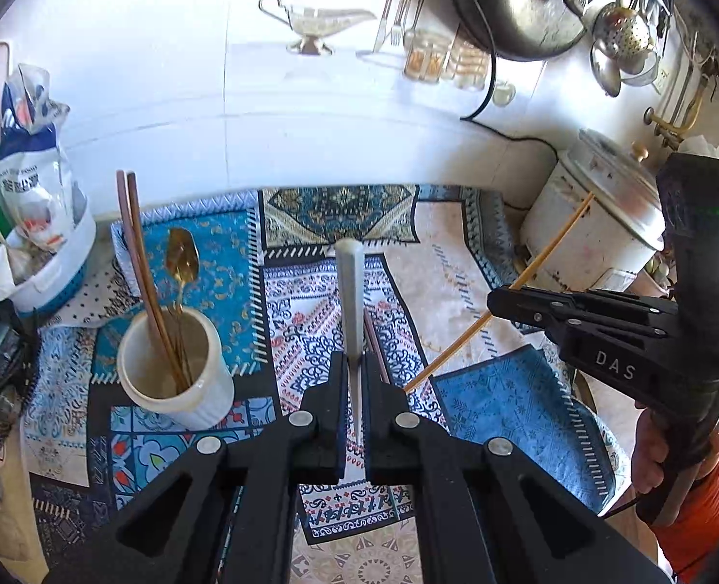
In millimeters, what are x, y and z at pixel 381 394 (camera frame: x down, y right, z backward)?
(34, 7, -95)

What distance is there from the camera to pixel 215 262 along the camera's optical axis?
14.52 inches

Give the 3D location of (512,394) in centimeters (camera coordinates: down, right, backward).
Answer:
(13.1, 19.5, -32.9)

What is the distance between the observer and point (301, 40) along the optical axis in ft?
0.795

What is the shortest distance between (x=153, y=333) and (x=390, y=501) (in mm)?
263

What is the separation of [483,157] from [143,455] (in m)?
0.617

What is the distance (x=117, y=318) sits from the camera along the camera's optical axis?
0.931 feet

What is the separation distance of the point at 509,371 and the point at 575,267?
0.212 metres

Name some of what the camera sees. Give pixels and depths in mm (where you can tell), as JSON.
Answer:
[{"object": "patterned cloth", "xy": [492, 401], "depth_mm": 319}, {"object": "gold spoon", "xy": [182, 260], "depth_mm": 199}, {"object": "tan chopstick", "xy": [532, 268]}, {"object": "white chopstick", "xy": [350, 293]}]

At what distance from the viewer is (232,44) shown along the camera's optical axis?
0.733ft

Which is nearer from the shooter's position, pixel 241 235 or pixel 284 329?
pixel 284 329

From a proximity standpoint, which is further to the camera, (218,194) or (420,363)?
(218,194)

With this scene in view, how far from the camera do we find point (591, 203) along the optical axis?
0.327 meters

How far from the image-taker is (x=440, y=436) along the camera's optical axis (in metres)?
0.072

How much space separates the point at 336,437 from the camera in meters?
0.075

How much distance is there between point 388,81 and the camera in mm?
309

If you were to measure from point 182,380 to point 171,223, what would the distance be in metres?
0.260

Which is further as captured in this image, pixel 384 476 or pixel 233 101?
pixel 233 101
